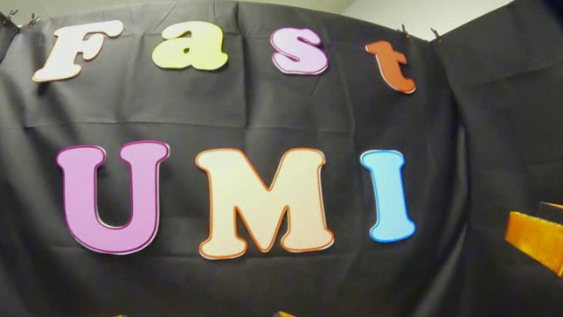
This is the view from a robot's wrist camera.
- The surface at (383, 141) or the surface at (90, 193), farther from camera? Return JSON.
- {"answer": "surface at (383, 141)"}
- Next: the surface at (222, 24) or the surface at (82, 189), which is closer to the camera? Return JSON.
- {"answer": "surface at (82, 189)"}
- How far is it from the surface at (222, 24) over to the surface at (90, 193) (metres)? Return JSON.
- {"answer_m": 0.598}
- How far away from the viewer does the surface at (330, 60) sit (metres)? Return JSON.
- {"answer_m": 0.720}
- Tell me the distance from the viewpoint to the surface at (107, 299). (in metres) Return JSON.
- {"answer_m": 0.435}
